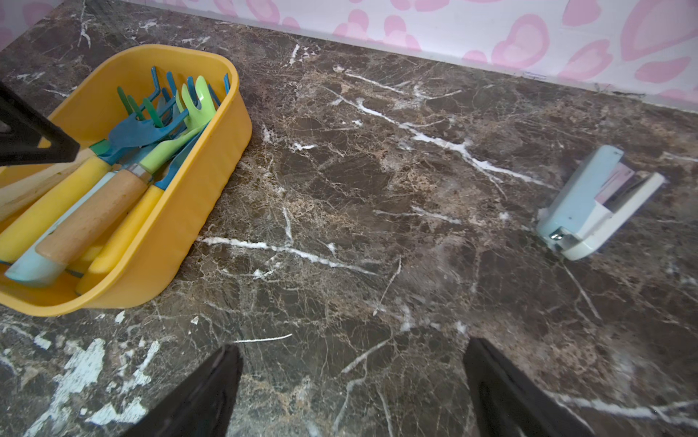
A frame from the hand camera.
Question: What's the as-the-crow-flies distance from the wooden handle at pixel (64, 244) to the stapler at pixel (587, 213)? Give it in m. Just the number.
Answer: 0.426

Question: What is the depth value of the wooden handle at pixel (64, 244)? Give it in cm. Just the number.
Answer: 19.7

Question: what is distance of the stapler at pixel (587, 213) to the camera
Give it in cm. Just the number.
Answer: 19.9

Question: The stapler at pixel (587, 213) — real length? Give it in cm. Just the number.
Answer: 9.5

